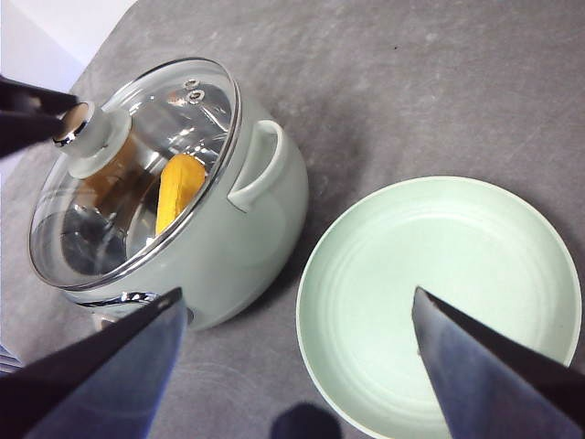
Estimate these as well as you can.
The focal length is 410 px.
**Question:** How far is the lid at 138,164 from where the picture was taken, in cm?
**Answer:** 45cm

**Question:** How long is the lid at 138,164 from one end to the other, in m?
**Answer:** 0.23m

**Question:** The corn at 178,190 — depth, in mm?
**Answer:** 404mm

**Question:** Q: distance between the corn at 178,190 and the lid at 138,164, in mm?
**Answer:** 76mm

